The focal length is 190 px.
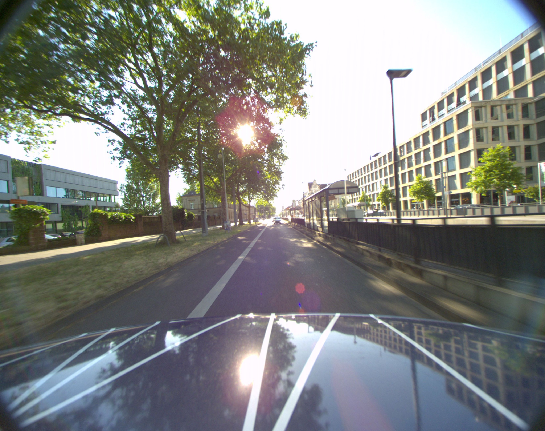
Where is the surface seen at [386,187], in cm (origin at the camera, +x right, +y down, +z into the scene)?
(2962, -790, 5010)

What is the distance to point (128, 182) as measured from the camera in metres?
40.7

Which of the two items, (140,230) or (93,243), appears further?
(140,230)

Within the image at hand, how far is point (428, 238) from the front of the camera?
11.9 feet

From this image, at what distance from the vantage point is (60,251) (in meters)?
12.6

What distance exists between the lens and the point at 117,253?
32.9 feet

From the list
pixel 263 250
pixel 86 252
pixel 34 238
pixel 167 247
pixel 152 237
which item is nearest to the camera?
pixel 263 250

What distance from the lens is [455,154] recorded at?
3713 cm

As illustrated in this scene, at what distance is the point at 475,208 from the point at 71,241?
33.2 meters

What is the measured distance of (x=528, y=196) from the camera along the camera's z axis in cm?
2750

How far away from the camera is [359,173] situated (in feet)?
260

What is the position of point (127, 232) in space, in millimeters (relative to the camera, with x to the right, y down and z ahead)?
(-15151, 1492, 19882)

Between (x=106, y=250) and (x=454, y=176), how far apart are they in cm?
5395

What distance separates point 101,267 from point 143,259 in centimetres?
141

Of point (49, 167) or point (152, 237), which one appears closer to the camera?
point (152, 237)

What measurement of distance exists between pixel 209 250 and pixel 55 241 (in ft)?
42.6

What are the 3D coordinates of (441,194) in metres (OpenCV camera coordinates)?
(35.80, -5.00, 40.94)

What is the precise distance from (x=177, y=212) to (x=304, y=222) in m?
21.3

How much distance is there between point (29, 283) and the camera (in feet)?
17.8

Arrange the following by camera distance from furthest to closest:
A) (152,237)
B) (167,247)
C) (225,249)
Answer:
(152,237) → (167,247) → (225,249)

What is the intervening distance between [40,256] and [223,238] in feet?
32.3

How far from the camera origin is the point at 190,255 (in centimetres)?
841

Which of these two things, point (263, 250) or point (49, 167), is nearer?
point (263, 250)
